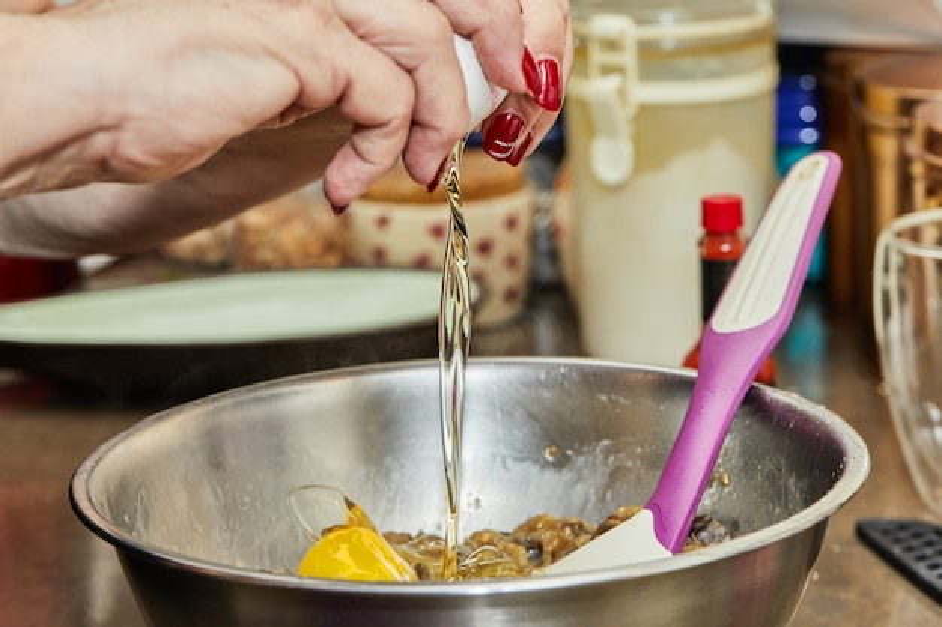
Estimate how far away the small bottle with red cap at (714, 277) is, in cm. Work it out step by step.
Edges: (715, 194), (696, 369)
Physical size ≈ 7.3 cm
Apparent size = sqrt((715 - 696)^2 + (369 - 194)^2) = 176 px
Focal length ≈ 2250 px
Distance = focal length * physical size / apparent size = 2250 * 7.3 / 176 = 93.3 cm
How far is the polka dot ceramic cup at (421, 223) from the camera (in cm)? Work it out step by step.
Edges: (346, 235), (531, 235)
Physical size ≈ 10.5 cm
Apparent size = 531 - 346 = 185 px
Distance = focal length * physical size / apparent size = 2250 * 10.5 / 185 = 127.7 cm
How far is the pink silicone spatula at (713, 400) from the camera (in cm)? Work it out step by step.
Edges: (835, 154), (577, 573)
Physical size ≈ 17.2 cm
Apparent size = sqrt((835 - 577)^2 + (573 - 154)^2) = 492 px
Distance = focal length * physical size / apparent size = 2250 * 17.2 / 492 = 78.7 cm
